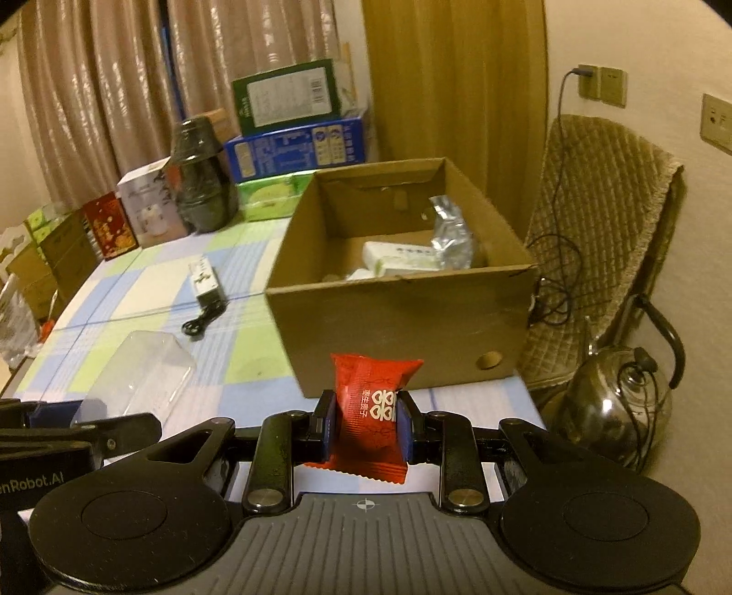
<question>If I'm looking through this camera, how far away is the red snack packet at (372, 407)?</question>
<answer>roughly 0.129 m</answer>
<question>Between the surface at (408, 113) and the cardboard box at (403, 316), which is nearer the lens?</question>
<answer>the cardboard box at (403, 316)</answer>
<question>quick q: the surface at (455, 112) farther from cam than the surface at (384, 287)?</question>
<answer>yes</answer>
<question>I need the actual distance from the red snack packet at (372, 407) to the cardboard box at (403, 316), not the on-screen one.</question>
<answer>roughly 0.136 m</answer>
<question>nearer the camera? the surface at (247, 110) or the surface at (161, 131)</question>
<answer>the surface at (247, 110)</answer>
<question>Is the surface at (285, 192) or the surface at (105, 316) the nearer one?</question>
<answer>the surface at (105, 316)</answer>
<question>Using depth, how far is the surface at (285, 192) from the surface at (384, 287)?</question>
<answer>roughly 0.481 m</answer>
